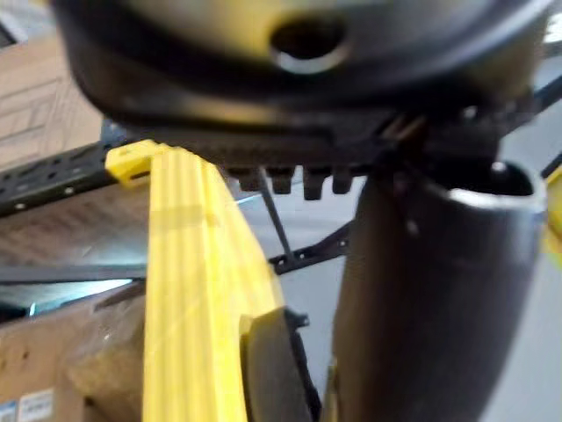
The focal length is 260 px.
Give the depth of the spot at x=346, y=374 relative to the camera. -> 2.9 inches.
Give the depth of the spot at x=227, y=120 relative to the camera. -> 1.8 inches.
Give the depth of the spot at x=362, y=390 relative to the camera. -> 2.6 inches.
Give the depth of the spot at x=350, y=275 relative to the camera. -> 2.7 inches.
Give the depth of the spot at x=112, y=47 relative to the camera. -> 1.6 inches.
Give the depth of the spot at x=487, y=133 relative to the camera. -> 1.8 inches.
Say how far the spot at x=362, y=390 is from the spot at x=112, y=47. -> 3.4 inches.
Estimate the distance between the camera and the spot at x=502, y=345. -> 1.9 inches.
